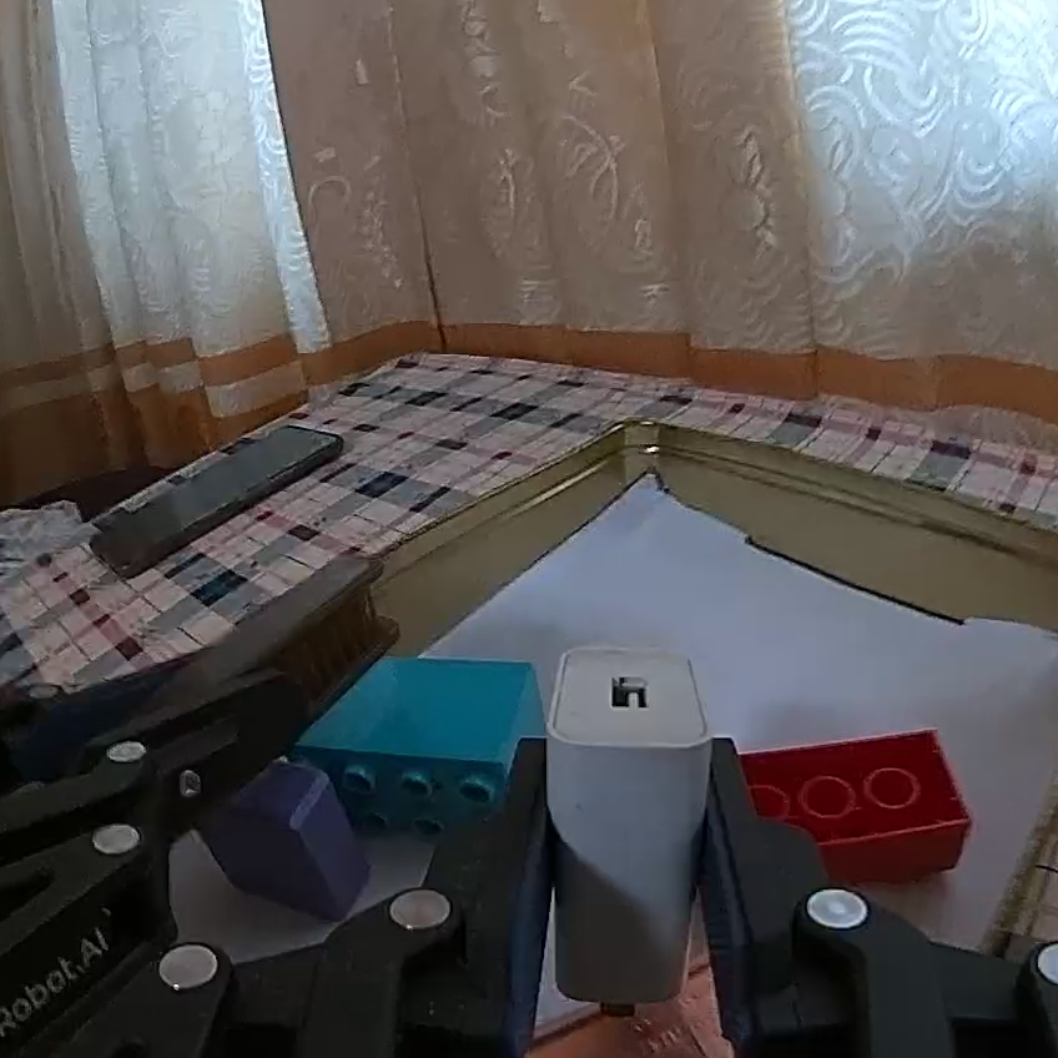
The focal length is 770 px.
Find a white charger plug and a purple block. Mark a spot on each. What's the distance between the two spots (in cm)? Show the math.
White charger plug: pixel (625, 726), depth ≈ 9.9 cm
Purple block: pixel (286, 845), depth ≈ 15.7 cm
Gap in the image plane ≈ 8.9 cm
Depth gap = 15.7 − 9.9 = 5.8 cm
Straight-line distance = √(gap in the image plane² + depth gap²) = √(8.9² + 5.8²) = 10.6 cm
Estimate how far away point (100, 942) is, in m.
0.074
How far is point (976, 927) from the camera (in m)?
0.150
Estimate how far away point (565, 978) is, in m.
0.105
